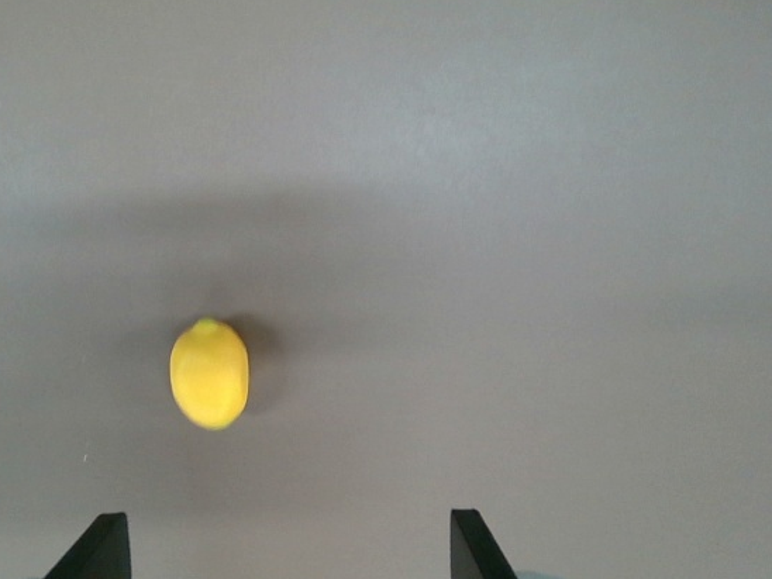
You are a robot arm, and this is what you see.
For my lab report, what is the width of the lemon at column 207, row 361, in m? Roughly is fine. approximately 0.06 m
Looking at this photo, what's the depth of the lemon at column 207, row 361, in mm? approximately 421 mm
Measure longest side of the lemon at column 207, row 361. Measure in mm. approximately 89 mm
